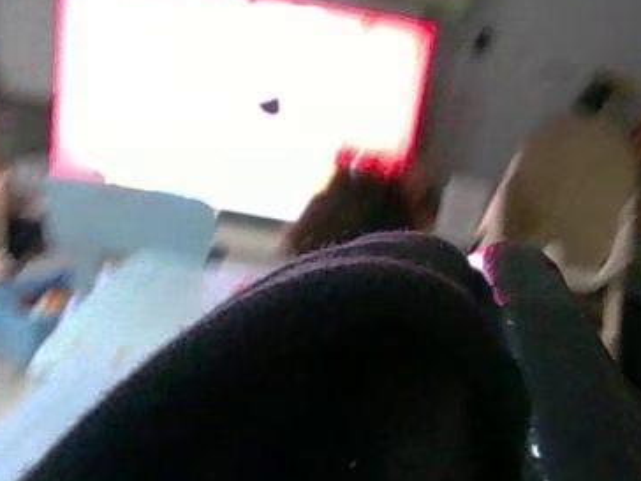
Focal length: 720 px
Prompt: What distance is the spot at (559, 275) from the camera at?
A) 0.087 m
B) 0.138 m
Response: A) 0.087 m

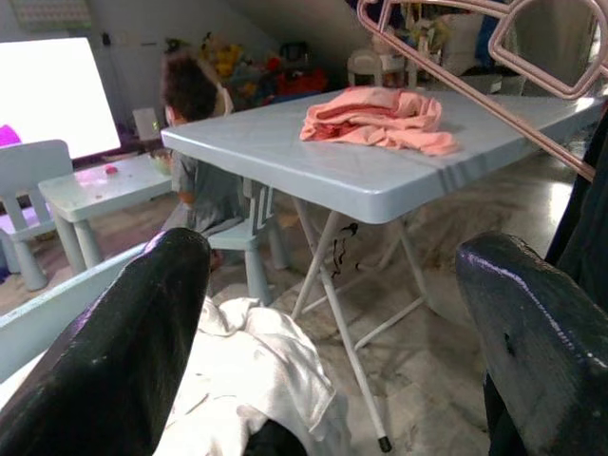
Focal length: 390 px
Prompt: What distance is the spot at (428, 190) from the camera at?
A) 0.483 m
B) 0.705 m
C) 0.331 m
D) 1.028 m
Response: A) 0.483 m

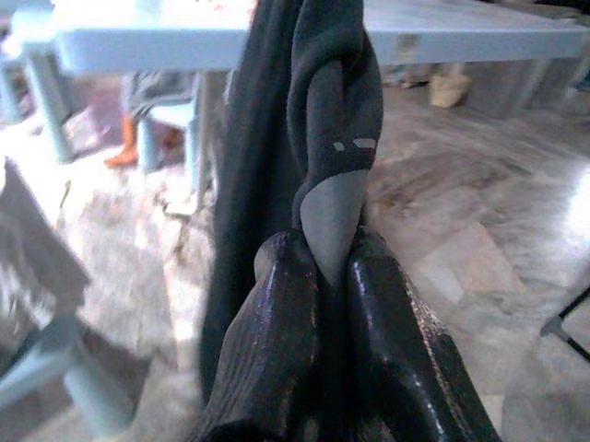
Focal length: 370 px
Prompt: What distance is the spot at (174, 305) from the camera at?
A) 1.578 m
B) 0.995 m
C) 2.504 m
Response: B) 0.995 m

